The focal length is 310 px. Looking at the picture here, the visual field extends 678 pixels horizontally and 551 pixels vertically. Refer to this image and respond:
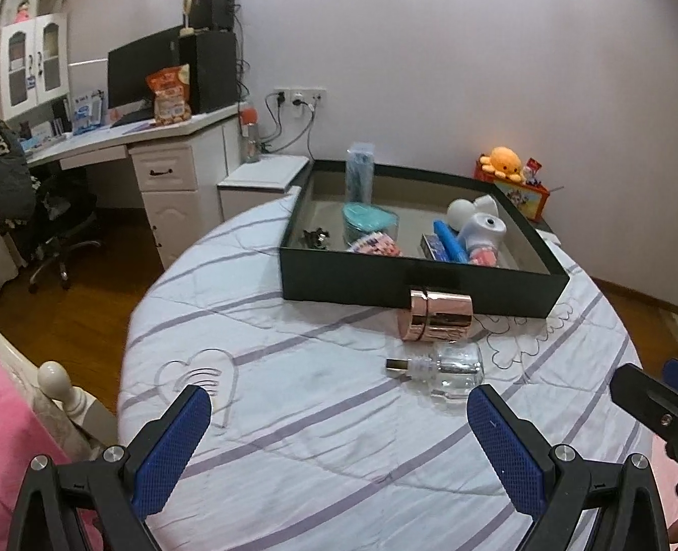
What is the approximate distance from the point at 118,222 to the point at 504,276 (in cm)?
229.8

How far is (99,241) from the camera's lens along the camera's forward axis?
1477 millimetres

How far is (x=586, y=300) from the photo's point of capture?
301mm

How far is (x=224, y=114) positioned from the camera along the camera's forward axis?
110.3 centimetres

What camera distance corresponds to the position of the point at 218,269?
0.298 m

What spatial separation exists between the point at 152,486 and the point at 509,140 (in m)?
1.595

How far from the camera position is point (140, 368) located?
0.200 metres

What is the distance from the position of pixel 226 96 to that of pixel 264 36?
35.1 centimetres

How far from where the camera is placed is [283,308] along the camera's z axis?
265mm

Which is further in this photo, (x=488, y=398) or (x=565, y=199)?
(x=565, y=199)

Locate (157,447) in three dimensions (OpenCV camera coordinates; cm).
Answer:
(-5.0, 4.6, 6.5)

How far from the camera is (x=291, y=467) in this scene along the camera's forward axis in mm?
158

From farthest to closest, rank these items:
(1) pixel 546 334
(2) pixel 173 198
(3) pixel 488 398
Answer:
1. (2) pixel 173 198
2. (1) pixel 546 334
3. (3) pixel 488 398

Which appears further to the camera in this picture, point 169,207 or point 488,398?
point 169,207

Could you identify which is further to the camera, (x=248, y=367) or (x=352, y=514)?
(x=248, y=367)

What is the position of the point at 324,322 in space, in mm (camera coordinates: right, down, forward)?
(-12, 39, 256)

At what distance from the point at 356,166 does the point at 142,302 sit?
0.919 ft

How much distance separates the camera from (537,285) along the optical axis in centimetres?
25.0

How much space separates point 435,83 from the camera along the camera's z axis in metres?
1.129

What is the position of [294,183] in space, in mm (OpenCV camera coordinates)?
(-183, -390, 1258)

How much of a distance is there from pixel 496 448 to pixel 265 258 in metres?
0.283

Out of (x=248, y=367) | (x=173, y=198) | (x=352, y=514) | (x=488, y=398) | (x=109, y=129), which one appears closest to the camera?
(x=488, y=398)

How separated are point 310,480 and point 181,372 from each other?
0.403ft
